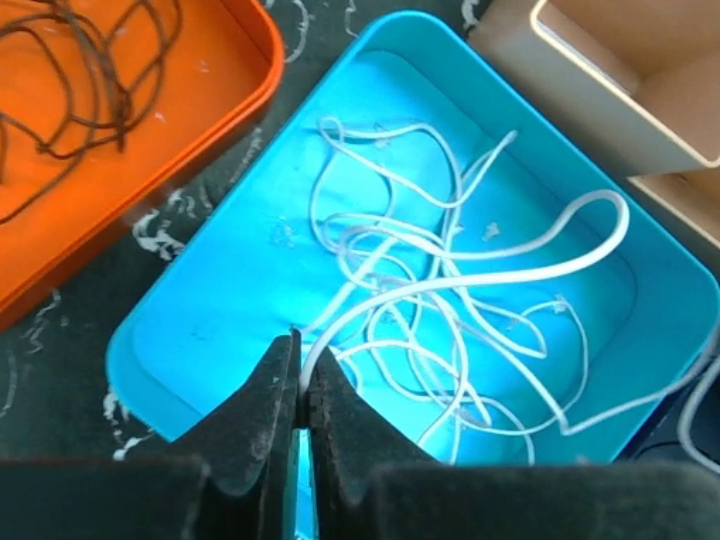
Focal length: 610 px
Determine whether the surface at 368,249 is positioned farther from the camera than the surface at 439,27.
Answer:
yes
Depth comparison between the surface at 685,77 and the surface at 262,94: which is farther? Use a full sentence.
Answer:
Comparing the surface at 262,94 and the surface at 685,77, the more distant object is the surface at 685,77.
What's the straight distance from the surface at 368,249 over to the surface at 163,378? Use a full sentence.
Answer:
Measured in 3D, the distance from the surface at 368,249 to the surface at 163,378 is 0.109 m.
